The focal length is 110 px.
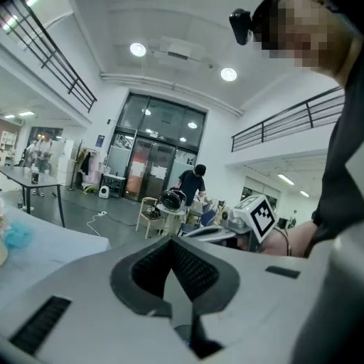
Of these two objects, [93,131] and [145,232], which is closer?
[145,232]

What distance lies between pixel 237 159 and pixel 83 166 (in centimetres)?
560.9

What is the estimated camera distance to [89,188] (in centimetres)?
295.3

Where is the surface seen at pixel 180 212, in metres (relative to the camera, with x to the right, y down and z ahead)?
(-0.024, 0.491, 1.707)

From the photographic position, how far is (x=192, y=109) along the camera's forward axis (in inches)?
171.84

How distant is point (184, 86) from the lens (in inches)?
134.96

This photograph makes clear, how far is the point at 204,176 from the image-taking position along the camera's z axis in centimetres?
416.2

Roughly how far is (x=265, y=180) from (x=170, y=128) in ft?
17.228

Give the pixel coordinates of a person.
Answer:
[192,183]

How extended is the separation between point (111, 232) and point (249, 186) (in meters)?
5.529

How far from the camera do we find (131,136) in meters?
3.766

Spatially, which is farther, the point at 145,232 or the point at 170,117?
the point at 170,117

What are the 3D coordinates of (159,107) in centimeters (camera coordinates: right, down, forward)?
(-93.1, -326.0, 402.8)

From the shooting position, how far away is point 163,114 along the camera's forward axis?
13.399ft

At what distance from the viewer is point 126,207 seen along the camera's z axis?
2974 mm

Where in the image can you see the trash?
[18,237]

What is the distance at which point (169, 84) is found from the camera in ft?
11.066

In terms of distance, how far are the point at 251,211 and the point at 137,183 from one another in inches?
163.00

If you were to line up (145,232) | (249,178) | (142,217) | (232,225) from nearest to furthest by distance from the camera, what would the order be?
1. (232,225)
2. (145,232)
3. (142,217)
4. (249,178)
